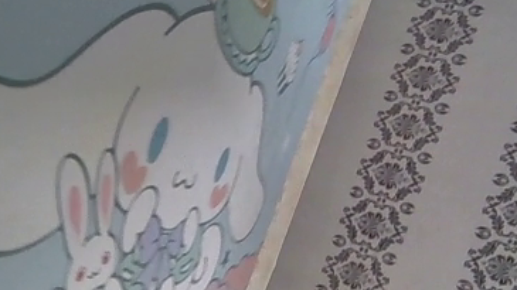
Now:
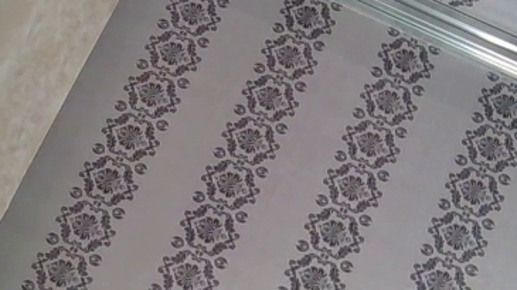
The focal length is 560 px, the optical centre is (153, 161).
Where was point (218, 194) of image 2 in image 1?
[507, 227]
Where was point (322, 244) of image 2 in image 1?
out of view
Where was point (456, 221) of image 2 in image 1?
out of view
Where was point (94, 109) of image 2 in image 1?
[346, 152]
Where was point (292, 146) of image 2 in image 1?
out of view
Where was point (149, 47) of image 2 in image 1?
[395, 76]
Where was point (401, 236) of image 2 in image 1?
out of view
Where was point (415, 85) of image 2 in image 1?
out of view
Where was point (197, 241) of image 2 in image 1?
[489, 283]
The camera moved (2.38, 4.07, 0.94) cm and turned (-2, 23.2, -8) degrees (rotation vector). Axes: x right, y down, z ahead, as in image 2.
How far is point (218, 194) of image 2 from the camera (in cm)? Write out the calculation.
Same point in image 1: (507, 227)
Lens distortion: too large to triangulate
Depth ~ 66.4 cm
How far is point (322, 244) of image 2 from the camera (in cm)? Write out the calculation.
Same point in image 1: out of view, so can't triangulate
Depth ~ 65.4 cm
